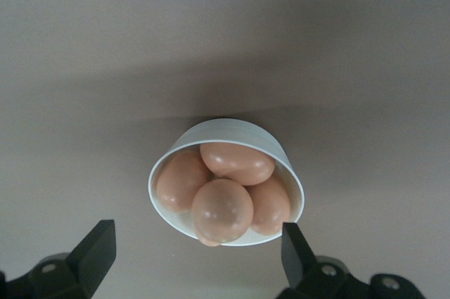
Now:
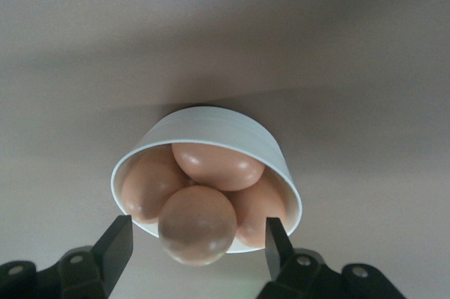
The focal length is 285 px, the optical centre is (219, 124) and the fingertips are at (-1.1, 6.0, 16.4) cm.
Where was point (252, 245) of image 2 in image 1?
[263, 232]
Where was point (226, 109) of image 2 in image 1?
[242, 120]
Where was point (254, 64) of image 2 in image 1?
[265, 85]
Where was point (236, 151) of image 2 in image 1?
[253, 149]
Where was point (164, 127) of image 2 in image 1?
[194, 132]
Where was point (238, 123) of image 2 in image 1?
[253, 130]
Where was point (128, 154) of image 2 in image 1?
[165, 155]
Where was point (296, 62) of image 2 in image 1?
[298, 84]
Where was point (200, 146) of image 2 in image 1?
[224, 145]
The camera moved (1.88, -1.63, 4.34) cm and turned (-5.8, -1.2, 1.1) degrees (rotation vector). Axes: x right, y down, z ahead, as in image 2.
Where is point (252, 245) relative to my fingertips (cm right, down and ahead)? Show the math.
Match in image 1: (263, 232)
Lens distortion: small
With the camera's turn undone = (263, 232) rotated by (5.8, 1.2, -1.1) degrees = (269, 200)
Shift in y = 200 − 245 = -45 px
Pixels from centre = 200 − 124 = 76 px
Depth = (focal length × move down − pixels from centre × move ahead) ÷ shift = (285 × (-1.63) − 76 × 4.34) ÷ (-45) = (-464.55 − 329.84) ÷ (-45) = -794.39 ÷ (-45) = 17.7 cm
Right of the camera = (x − centre x) × depth ÷ focal length = (252 − 219) × 17.7 ÷ 285 = 2.0 cm
Down from the camera = (y − centre y) × depth ÷ focal length = (245 − 124) × 17.7 ÷ 285 = 7.5 cm
Offset = (right, down, depth) − fingertips = (2.0, 7.5, 17.7) − (-1.1, 6.0, 16.4) = (3.1, 1.5, 1.3) cm
Between the fingers? maybe
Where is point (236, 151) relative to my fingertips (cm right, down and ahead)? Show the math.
Match in image 1: (253, 149)
Lens distortion: small
With the camera's turn undone = (253, 149) rotated by (5.8, 1.2, -1.1) degrees = (259, 119)
Shift in y = 119 − 151 = -32 px
Pixels from centre = 119 − 124 = -5 px
Depth = (focal length × move down − pixels from centre × move ahead) ÷ shift = (285 × (-1.63) − (-5) × 4.34) ÷ (-32) = (-464.55 − (-21.7)) ÷ (-32) = -442.85 ÷ (-32) = 13.8 cm
Right of the camera = (x − centre x) × depth ÷ focal length = (236 − 219) × 13.8 ÷ 285 = 0.8 cm
Down from the camera = (y − centre y) × depth ÷ focal length = (151 − 124) × 13.8 ÷ 285 = 1.3 cm
Offset = (right, down, depth) − fingertips = (0.8, 1.3, 13.8) − (-1.1, 6.0, 16.4) = (1.9, -4.7, -2.6) cm
Between the fingers? no
